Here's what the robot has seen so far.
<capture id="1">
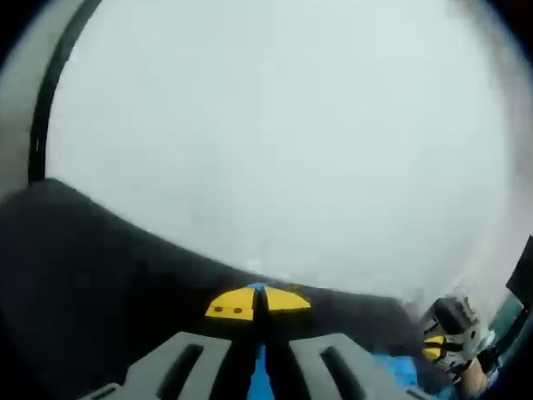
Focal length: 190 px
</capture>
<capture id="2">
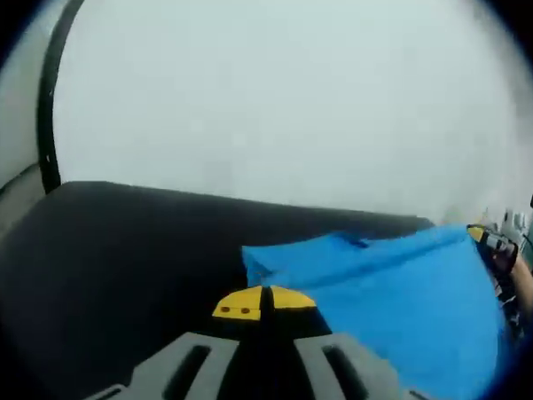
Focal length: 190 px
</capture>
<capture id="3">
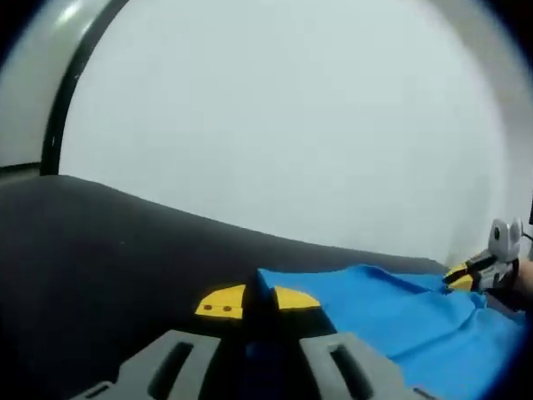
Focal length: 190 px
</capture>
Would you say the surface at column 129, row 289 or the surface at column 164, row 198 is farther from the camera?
surface at column 164, row 198
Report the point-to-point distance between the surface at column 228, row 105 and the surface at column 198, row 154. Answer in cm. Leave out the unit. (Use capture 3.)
10.6
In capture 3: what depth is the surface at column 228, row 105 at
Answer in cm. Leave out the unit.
30.6
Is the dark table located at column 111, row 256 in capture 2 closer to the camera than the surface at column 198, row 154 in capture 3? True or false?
True.
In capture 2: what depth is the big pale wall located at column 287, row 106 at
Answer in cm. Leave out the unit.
31.4
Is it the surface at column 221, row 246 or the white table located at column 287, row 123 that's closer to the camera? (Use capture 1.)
white table located at column 287, row 123
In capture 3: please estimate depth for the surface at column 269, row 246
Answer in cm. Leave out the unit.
28.5
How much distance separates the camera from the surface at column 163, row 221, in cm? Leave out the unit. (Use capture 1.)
31.8
